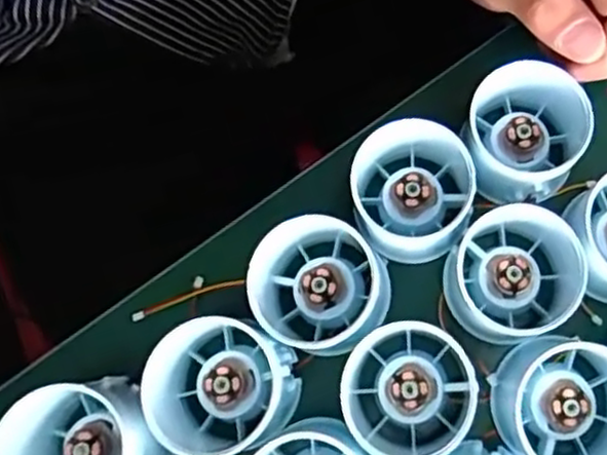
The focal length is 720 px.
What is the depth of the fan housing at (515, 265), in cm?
30.6
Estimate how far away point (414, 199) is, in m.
0.291
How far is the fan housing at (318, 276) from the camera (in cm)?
30.7
